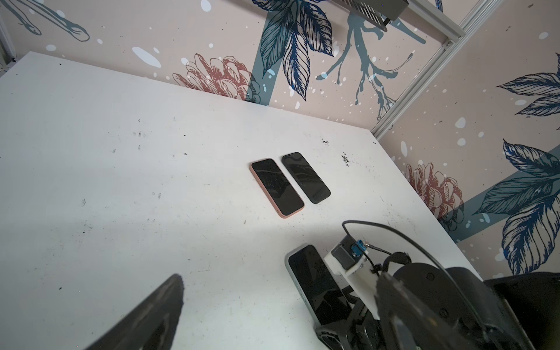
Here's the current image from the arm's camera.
Query: Depth estimate for the phone at x=312, y=284, please.
Result: Roughly 34.7 cm.
Query: Next: the spot at x=249, y=53 or the spot at x=291, y=337, which is closer to the camera?
Result: The spot at x=291, y=337.
Query: From the camera's point of view, is the spot at x=150, y=90 or the spot at x=157, y=292 farther away?
Result: The spot at x=150, y=90.
Query: Order the spot at x=137, y=205 and the spot at x=132, y=155 by distance to the camera: which is closest?
Result: The spot at x=137, y=205.
Query: distance from camera to the spot at x=196, y=207?
Result: Roughly 36.2 cm.
